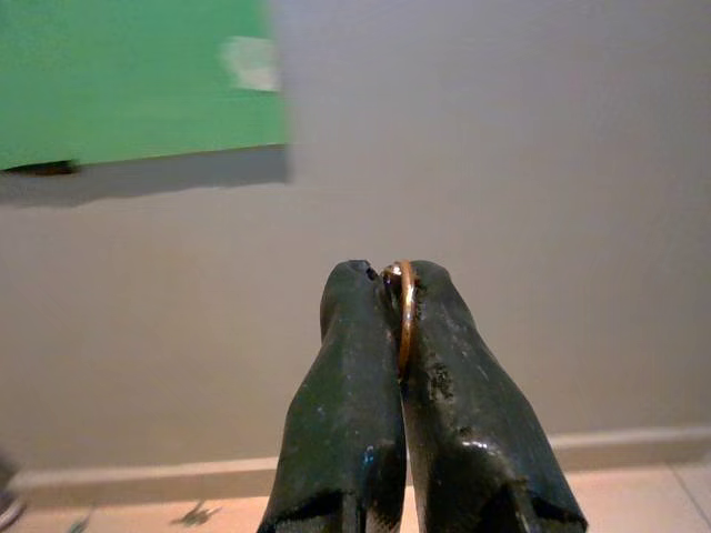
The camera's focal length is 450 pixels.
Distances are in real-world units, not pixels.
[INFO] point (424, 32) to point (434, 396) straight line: 40.6 centimetres
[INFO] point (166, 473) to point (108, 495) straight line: 11.7 centimetres
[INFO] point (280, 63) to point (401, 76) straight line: 11.1 centimetres
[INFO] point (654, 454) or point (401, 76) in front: Point (401, 76)
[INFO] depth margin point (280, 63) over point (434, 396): 34.0 centimetres
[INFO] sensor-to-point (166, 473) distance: 74.5 centimetres
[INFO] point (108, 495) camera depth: 76.4 centimetres
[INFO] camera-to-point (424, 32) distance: 39.8 centimetres
